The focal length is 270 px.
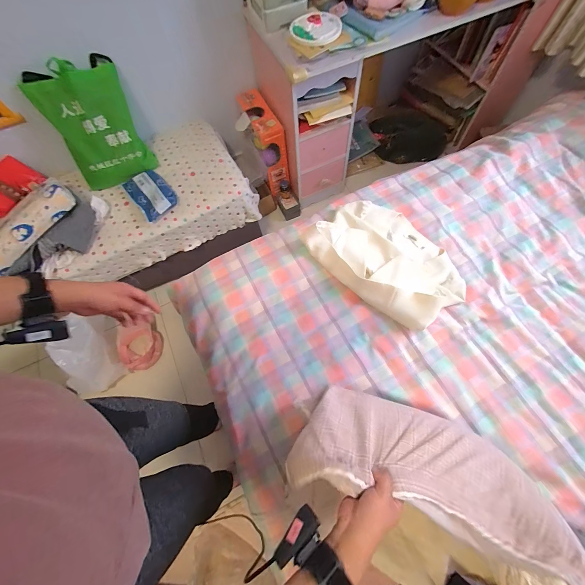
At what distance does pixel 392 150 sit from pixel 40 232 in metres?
1.685

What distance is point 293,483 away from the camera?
0.448 metres

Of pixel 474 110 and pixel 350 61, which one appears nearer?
pixel 350 61

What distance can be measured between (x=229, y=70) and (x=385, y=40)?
27.44 inches

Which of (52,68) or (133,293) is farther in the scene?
(52,68)

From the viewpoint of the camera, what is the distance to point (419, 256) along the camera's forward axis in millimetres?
837

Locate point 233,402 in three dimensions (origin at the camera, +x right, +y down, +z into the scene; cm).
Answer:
(-15.7, 29.0, 72.9)

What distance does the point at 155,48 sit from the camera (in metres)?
1.073

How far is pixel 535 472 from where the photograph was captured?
2.122 feet

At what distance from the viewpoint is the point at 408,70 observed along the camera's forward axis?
58.04 inches

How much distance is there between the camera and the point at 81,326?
109.1 cm

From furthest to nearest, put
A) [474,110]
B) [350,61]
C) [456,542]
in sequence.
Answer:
[474,110]
[350,61]
[456,542]

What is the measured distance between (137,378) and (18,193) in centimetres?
87.3

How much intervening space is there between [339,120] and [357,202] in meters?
0.478

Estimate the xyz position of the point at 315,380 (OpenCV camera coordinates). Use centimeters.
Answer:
(6.0, 23.5, 73.8)

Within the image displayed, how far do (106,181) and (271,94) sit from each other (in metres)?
0.818

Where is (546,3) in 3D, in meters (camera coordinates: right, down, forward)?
(0.926, -1.058, 0.973)

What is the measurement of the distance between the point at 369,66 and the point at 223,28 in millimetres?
792

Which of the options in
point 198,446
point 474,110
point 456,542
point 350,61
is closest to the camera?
point 456,542

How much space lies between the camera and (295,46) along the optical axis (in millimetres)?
862

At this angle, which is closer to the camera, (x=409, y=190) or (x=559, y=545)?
(x=559, y=545)

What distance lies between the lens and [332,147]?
1237 mm

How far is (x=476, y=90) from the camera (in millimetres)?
1285
